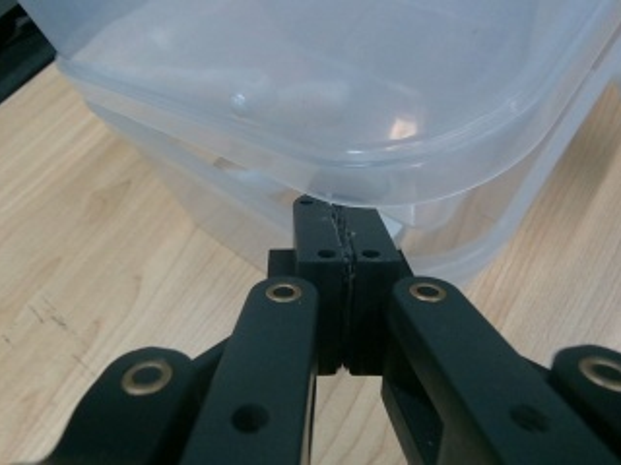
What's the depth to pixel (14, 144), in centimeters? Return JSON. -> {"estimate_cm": 32.7}
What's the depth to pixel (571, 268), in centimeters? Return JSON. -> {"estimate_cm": 20.8}
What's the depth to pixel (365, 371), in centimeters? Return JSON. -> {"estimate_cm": 9.2}
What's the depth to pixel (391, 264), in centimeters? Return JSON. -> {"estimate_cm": 8.8}
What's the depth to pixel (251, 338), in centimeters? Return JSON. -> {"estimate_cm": 6.6}
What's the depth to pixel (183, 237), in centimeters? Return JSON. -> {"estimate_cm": 25.4}
